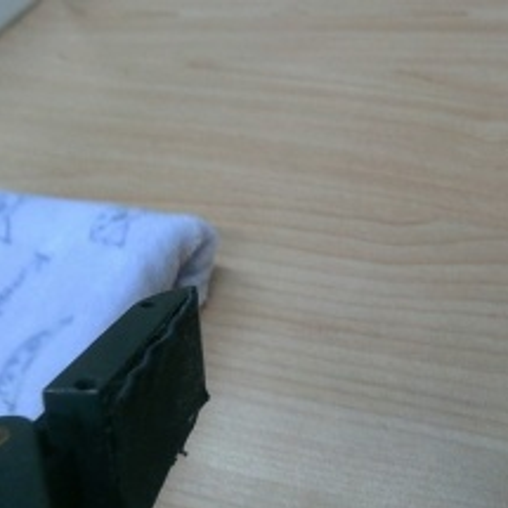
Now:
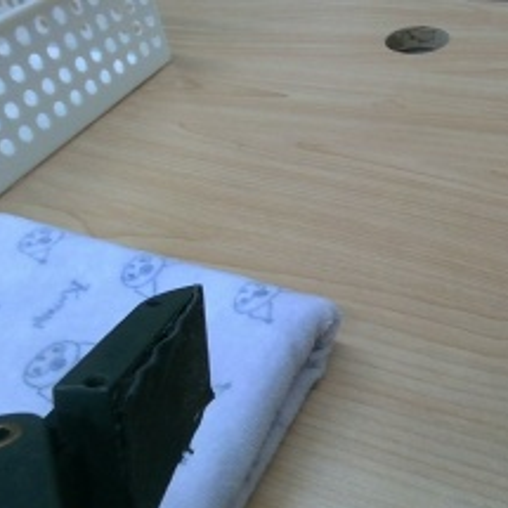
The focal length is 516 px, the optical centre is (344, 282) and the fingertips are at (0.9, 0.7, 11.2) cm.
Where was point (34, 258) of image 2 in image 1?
out of view
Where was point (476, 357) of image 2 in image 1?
[374, 267]
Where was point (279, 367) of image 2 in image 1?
[130, 293]
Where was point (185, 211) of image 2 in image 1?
[62, 147]
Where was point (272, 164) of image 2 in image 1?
[161, 87]
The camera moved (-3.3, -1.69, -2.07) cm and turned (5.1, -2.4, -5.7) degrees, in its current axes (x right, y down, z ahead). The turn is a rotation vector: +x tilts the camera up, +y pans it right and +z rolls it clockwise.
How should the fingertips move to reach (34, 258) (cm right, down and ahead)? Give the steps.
Same point in image 1: out of view, so can't triangulate
Depth by eye ≈ 22.4 cm
Right of the camera ≈ -13.6 cm
Down from the camera ≈ -1.1 cm
From the fingertips = (right, down, depth) - fingertips = (-13.6, -1.1, 22.4) - (0.9, 0.7, 11.2) = (-14.5, -1.8, 11.2) cm
Is that point where the fingertips would close? no
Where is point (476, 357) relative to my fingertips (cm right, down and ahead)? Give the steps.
Same point in image 1: (374, 267)
Lens distortion: small
Without the rotation = (374, 267) rotated by (-5.1, 2.4, 5.7) degrees = (395, 317)
Shift in x = 395 - 476 = -81 px
Pixels from centre = 395 - 344 = 51 px
Depth = (focal length · move right - pixels from centre · move ahead) / shift = (516 · (-3.3) - 51 · (-2.07)) / (-81) = (-1702.8 - (-105.57)) / (-81) = -1597.23 / (-81) = 19.7 cm
Right of the camera = (x - centre x) · depth / focal length = (476 - 344) · 19.7 / 516 = 5.0 cm
Down from the camera = (y - centre y) · depth / focal length = (357 - 282) · 19.7 / 516 = 2.9 cm
From the fingertips = (right, down, depth) - fingertips = (5.0, 2.9, 19.7) - (0.9, 0.7, 11.2) = (4.1, 2.2, 8.5) cm
Is that point where the fingertips would close? no
